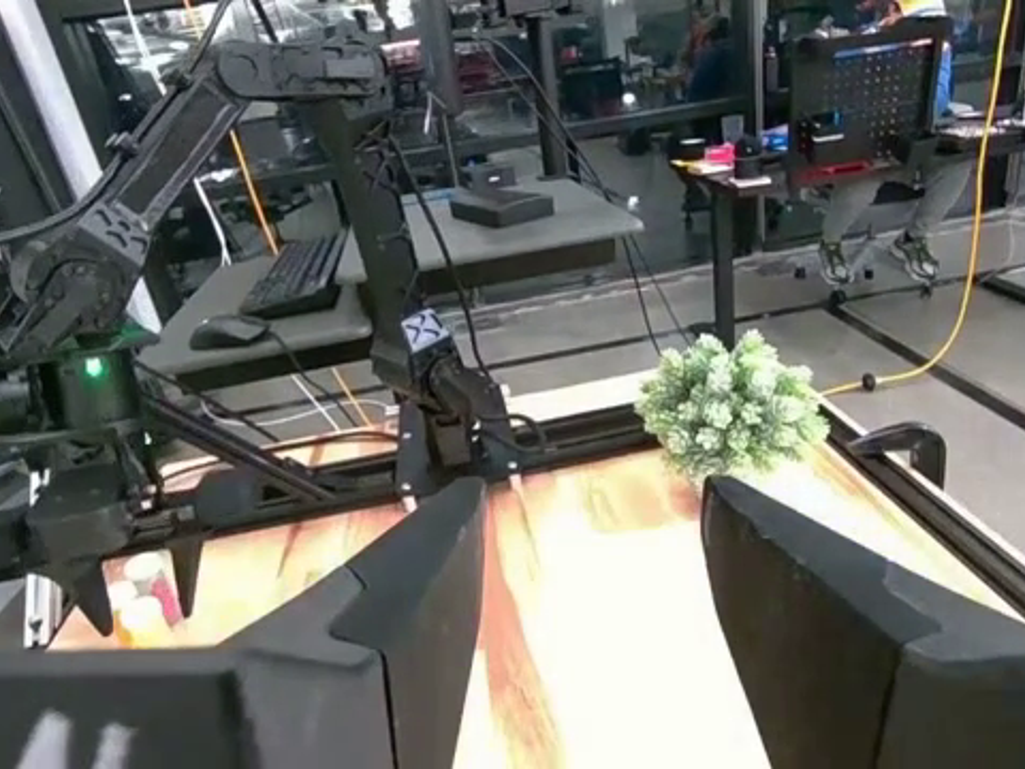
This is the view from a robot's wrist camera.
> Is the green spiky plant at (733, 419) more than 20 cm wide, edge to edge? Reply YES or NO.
NO
